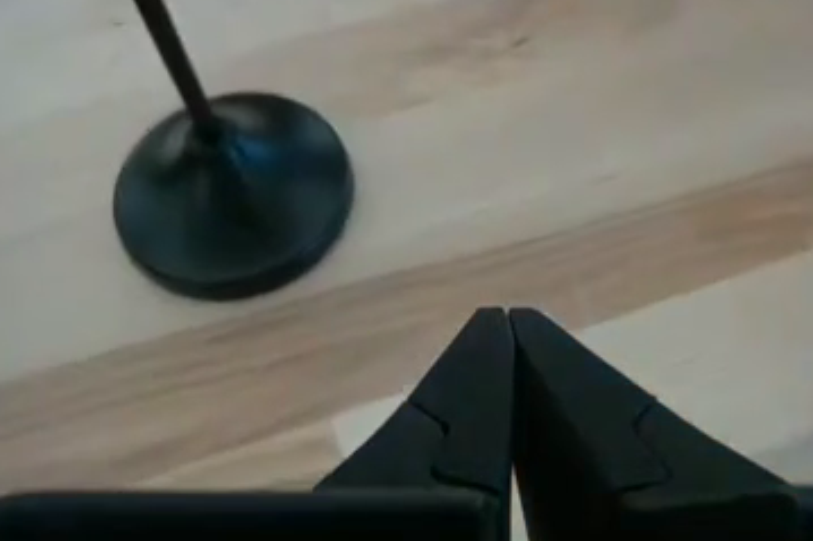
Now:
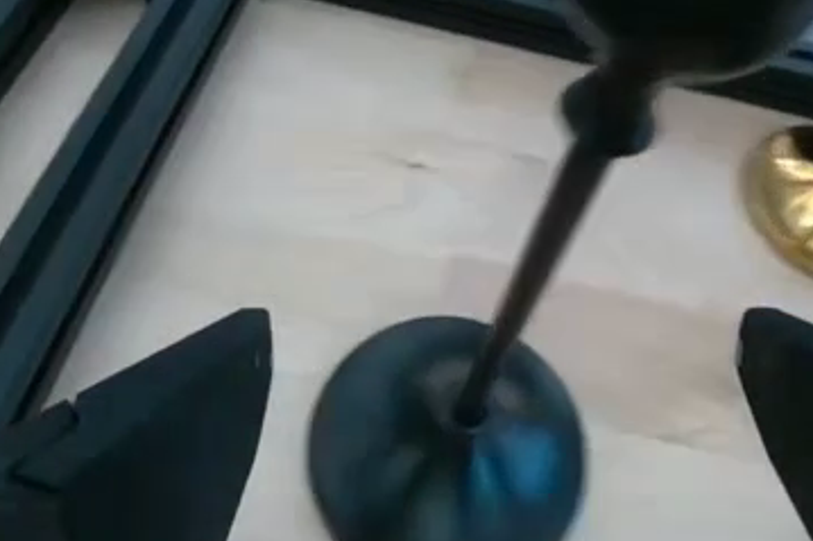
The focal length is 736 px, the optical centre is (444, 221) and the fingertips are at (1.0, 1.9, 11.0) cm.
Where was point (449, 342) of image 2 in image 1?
[179, 114]
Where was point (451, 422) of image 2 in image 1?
[199, 145]
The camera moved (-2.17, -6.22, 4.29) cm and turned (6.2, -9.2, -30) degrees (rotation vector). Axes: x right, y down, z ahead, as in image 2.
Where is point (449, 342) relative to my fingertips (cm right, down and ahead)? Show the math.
In image 1: (179, 114)
Lens distortion: small
Without the rotation = (179, 114) rotated by (-6.2, 9.2, 30) degrees = (368, 111)
Shift in y = 111 − 342 = -231 px
Pixels from centre = 111 − 221 = -110 px
Depth = (focal length × move down − pixels from centre × move ahead) / shift = (736 × (-6.22) − (-110) × 4.29) / (-231) = (-4577.92 − (-471.9)) / (-231) = -4106.02 / (-231) = 17.8 cm
Right of the camera = (x − centre x) × depth / focal length = (449 − 444) × 17.8 / 736 = 0.1 cm
Down from the camera = (y − centre y) × depth / focal length = (342 − 221) × 17.8 / 736 = 2.9 cm
From the fingertips = (right, down, depth) − fingertips = (0.1, 2.9, 17.8) − (1.0, 1.9, 11.0) = (-0.9, 1.0, 6.8) cm
Would the fingertips close on that exact spot? no
